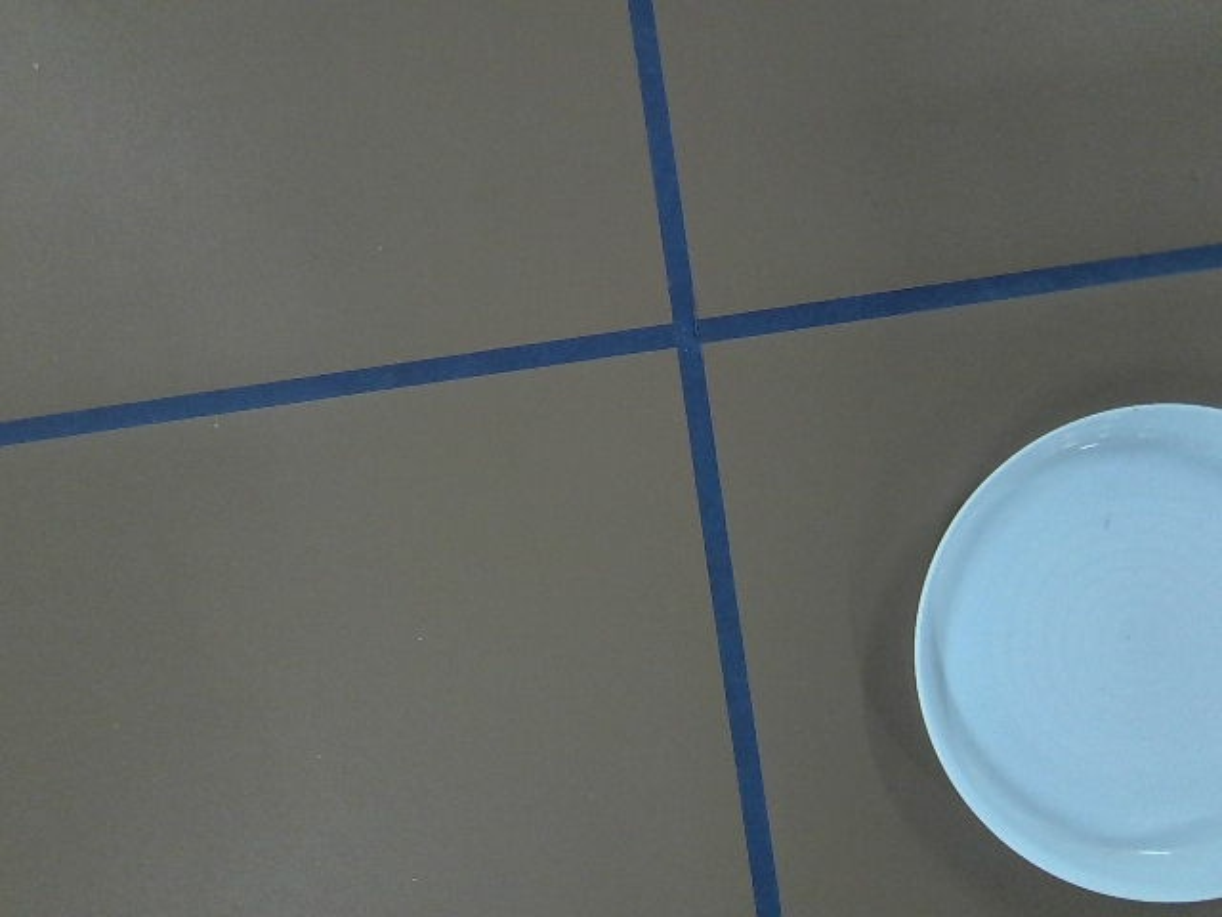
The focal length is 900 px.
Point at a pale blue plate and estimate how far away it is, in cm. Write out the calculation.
Pixel: (1089, 650)
Endpoints: (1068, 425), (1068, 881)
Span in the image = 881 − 425 = 456 px
Actual span ≈ 17.6 cm
Depth = focal length × actual span ÷ span in the image = 900 × 17.6 ÷ 456 = 34.7 cm
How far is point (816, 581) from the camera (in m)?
0.36
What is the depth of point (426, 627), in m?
0.37
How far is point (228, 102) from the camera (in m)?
0.38
